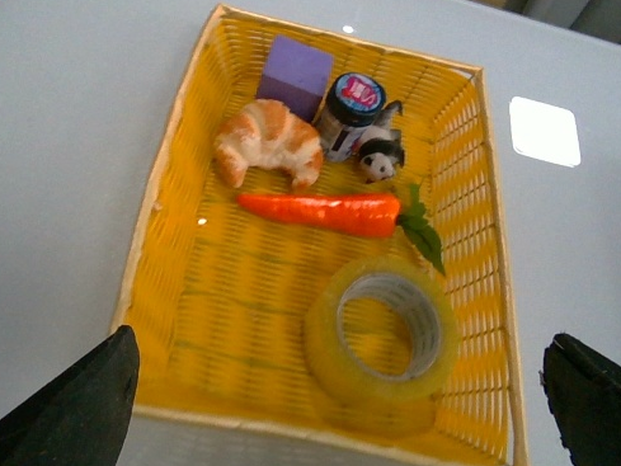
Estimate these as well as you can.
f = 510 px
> The spot at 118,32 is how far from the camera? Answer in millimetres. Answer in JSON.
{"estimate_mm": 522}
> The spot at 386,299 is how far from the camera? Answer in millimetres. Answer in JSON.
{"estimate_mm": 416}
> The spot at 268,334 is how far from the camera? Answer in millimetres. Answer in JSON.
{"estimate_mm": 390}
> The spot at 554,291 is how far from the camera? Answer in millimetres. Answer in JSON.
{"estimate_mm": 484}
> The spot at 217,438 is how far from the camera? Answer in millimetres. Answer in JSON.
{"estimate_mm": 347}
